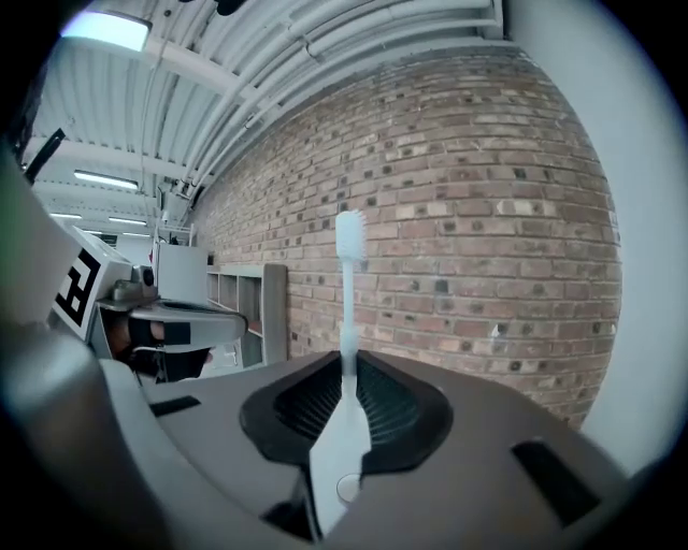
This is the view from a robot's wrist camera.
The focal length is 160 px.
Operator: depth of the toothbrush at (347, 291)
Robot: 4.3 inches
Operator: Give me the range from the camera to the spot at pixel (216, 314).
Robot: 4.8 inches
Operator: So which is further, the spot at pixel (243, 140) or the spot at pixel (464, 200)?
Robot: the spot at pixel (243, 140)
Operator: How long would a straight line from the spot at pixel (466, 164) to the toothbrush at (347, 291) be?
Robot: 23.3 inches
